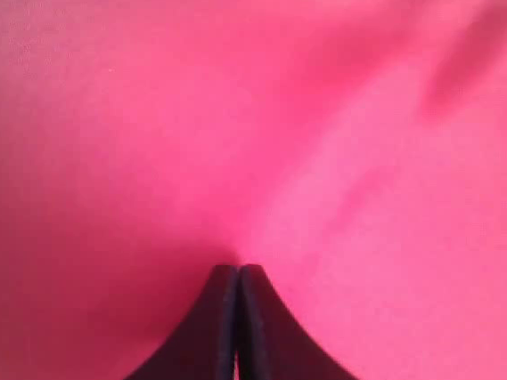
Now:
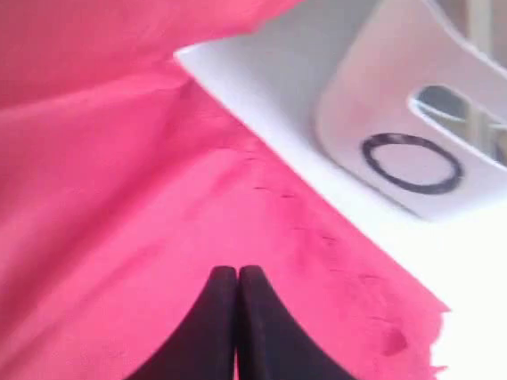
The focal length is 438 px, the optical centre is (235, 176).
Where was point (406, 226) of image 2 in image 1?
out of view
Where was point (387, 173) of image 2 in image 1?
out of view
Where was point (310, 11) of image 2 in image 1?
out of view
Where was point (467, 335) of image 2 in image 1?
out of view
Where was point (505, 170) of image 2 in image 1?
out of view
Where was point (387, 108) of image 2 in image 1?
out of view
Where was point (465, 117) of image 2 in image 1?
out of view
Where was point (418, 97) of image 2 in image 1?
out of view
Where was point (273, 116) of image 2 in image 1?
out of view
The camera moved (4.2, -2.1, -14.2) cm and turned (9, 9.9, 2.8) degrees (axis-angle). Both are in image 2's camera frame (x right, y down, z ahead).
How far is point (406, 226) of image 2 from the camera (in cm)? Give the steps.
In image 1: out of view, so can't triangulate
Depth by eye ≈ 32.2 cm
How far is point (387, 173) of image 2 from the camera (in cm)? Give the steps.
In image 1: out of view, so can't triangulate
Depth by eye ≈ 30.3 cm
